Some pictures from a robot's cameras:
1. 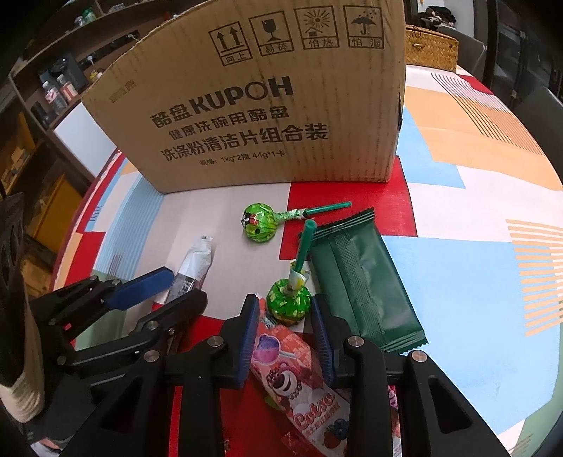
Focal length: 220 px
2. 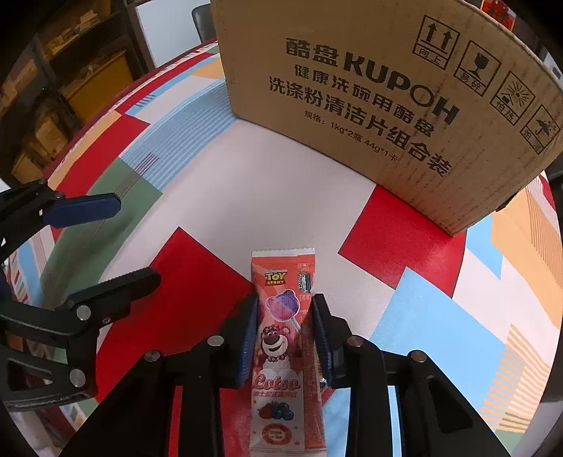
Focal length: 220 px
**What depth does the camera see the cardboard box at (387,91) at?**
8.5 cm

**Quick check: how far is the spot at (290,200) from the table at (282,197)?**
0.6 cm

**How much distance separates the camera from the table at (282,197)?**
15.3 cm

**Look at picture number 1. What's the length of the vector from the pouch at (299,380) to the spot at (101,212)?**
35.9 cm

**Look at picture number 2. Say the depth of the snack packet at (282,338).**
9.9 cm

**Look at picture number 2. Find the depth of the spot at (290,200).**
15.2 cm

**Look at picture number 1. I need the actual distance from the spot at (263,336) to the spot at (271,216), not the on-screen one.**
7.6 cm

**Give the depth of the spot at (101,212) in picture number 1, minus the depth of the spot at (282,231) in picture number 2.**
10.8 cm

